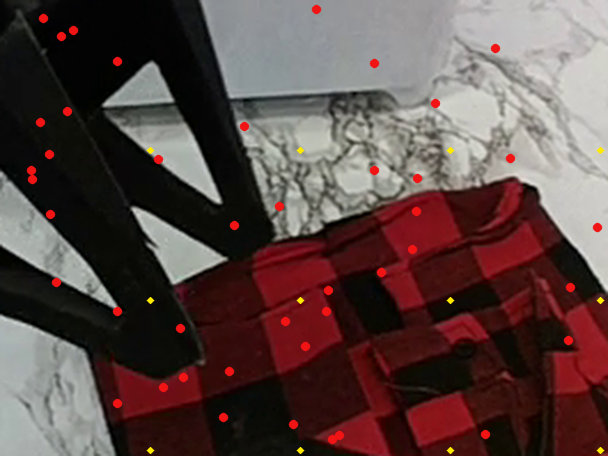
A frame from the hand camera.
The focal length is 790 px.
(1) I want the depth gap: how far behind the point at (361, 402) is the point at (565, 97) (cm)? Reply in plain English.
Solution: By about 15.0 centimeters.
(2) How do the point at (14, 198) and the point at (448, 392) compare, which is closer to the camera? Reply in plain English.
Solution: That's the point at (448, 392).
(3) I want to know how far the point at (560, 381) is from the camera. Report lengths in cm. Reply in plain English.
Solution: Roughly 36.9 centimeters from the viewpoint.
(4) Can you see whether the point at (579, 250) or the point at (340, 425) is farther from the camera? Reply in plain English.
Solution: The point at (579, 250).
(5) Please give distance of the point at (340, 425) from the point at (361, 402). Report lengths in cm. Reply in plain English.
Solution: ~1.4 centimeters
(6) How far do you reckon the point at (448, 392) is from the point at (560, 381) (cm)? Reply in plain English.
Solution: My estimate is 5.7 centimeters.
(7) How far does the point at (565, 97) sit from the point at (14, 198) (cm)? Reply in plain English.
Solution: That's roughly 36.6 centimeters.
